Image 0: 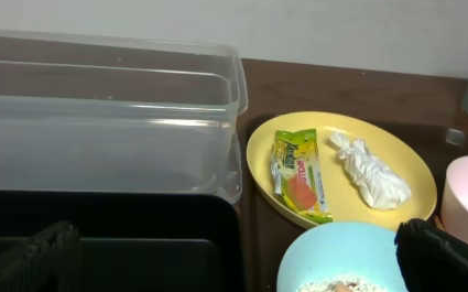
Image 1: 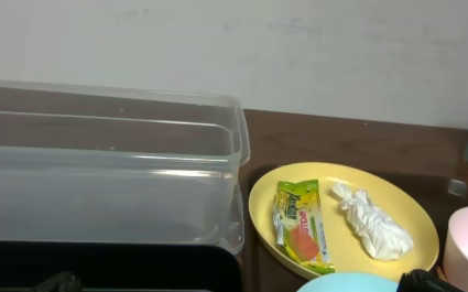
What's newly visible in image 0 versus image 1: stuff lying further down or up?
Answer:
down
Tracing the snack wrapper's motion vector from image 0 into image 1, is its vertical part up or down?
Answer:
down
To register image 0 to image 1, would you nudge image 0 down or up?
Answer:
down
